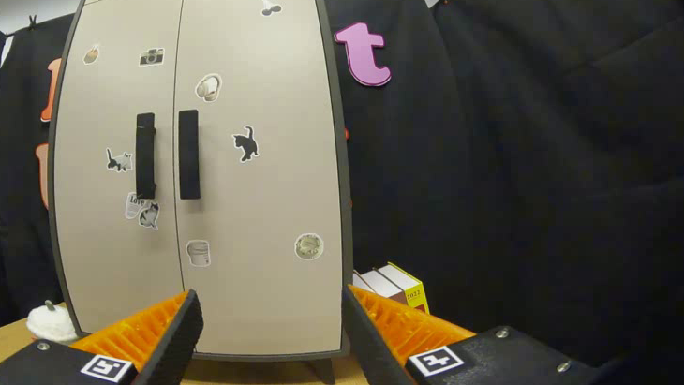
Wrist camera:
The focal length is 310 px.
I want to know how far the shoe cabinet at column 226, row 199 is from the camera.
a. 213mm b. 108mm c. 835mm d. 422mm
d
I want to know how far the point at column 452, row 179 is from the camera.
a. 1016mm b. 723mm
a
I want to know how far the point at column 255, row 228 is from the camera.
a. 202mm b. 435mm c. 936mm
b
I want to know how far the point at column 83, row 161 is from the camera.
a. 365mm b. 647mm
a
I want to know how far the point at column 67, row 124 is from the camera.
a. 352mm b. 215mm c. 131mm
a
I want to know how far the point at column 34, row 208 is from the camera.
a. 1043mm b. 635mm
b
